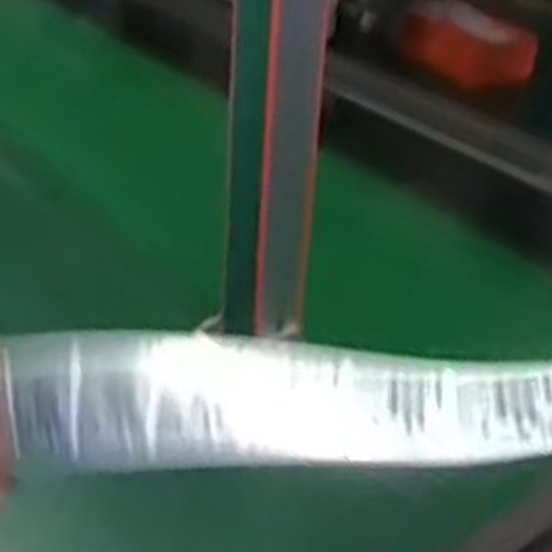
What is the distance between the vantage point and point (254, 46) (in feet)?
1.946

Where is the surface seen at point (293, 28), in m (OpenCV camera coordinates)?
(0.011, -0.156, 0.585)

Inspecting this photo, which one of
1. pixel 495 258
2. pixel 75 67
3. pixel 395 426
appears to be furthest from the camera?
pixel 495 258

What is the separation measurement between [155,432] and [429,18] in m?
1.083

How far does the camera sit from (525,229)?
76.22 inches

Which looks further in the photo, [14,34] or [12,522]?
[14,34]

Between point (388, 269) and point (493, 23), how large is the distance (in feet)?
2.350

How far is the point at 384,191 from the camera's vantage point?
189.1cm

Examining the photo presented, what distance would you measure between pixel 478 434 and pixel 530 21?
3.814 feet

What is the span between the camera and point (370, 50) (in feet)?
4.680

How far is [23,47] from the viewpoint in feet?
5.612

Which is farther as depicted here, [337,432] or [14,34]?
[14,34]

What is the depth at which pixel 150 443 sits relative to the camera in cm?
36.7

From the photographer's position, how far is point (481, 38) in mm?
1233

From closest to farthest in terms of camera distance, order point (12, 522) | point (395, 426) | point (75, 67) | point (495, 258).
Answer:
point (395, 426)
point (12, 522)
point (75, 67)
point (495, 258)

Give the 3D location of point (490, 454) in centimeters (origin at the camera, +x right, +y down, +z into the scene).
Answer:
(7.1, 5.9, 33.8)

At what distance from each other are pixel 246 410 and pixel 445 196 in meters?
1.570

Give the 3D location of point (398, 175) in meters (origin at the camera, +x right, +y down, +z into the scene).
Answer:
(0.235, -0.200, 1.880)

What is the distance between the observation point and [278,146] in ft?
2.048

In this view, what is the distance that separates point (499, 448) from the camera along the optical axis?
33.8 centimetres

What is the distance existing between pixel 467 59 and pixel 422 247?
0.740 m

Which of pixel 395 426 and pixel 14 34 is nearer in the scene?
pixel 395 426

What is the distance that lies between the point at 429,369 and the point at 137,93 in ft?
5.230
